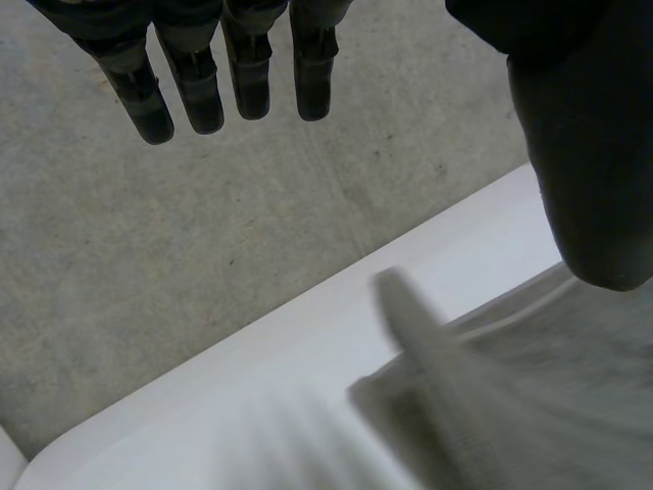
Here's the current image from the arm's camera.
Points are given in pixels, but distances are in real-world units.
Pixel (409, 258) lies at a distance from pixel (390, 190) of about 172 millimetres.
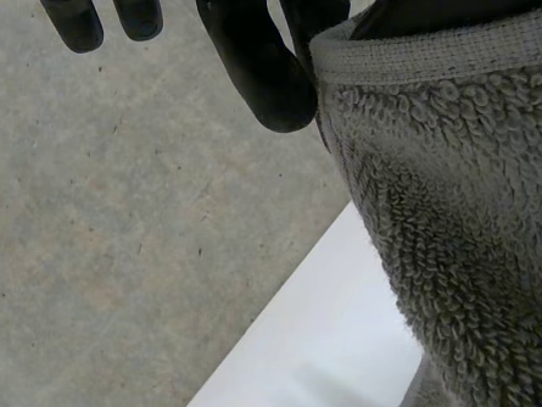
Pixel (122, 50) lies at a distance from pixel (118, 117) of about 77 millimetres.
